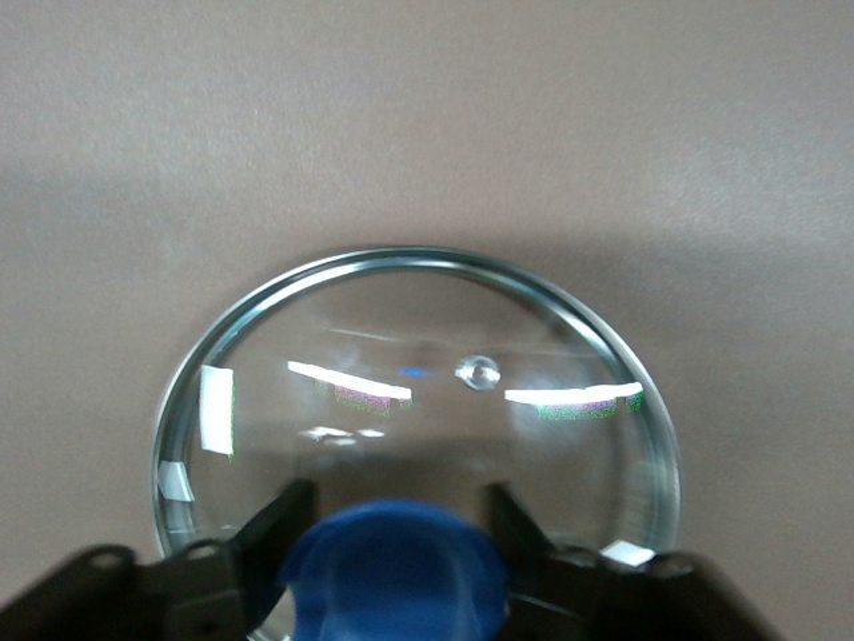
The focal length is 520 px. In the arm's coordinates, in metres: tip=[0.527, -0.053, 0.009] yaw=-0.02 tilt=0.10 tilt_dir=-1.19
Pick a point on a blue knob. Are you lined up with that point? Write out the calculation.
Blue knob: pixel (395, 568)
Where the gripper would land: (398, 521)
Offset right in the picture ~ 0.001 m
Offset up in the picture ~ 0.014 m, ignoring height (the point only appears below the landing spot because of the viewpoint)
Picture right, in the arm's axes = (cos(yaw), sin(yaw)) = (cos(-0.02), sin(-0.02)) = (1.000, -0.020)
Picture up, in the arm's axes = (-sin(yaw), cos(yaw)) = (0.020, 1.000)
Move = offset right * picture right + offset up * picture up = 0.001 * (1.000, -0.020) + 0.014 * (0.020, 1.000) = (0.001, 0.014) m
Goal = tip + move = (0.527, -0.053) + (0.001, 0.014) = (0.528, -0.039) m
Length of the move = sqrt(0.001**2 + 0.014**2) = 0.014 m
Lined up (within 0.02 m)? 0.014 < 0.02, so yes
